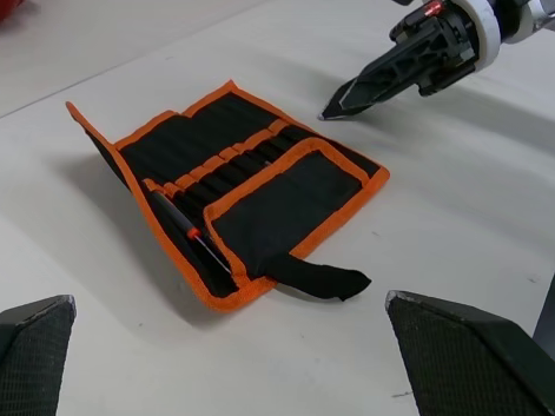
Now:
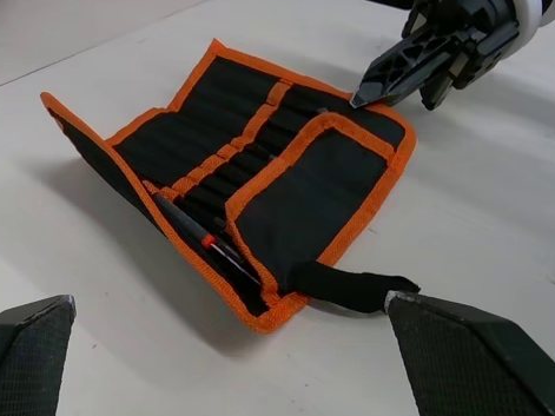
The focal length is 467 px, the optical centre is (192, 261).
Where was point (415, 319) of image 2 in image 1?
on the gripper
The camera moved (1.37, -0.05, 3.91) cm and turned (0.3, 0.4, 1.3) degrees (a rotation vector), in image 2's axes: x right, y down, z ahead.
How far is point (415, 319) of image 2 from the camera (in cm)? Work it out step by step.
Match in image 1: it moves with the camera, so can't triangulate
Estimated depth ≈ 9.2 cm
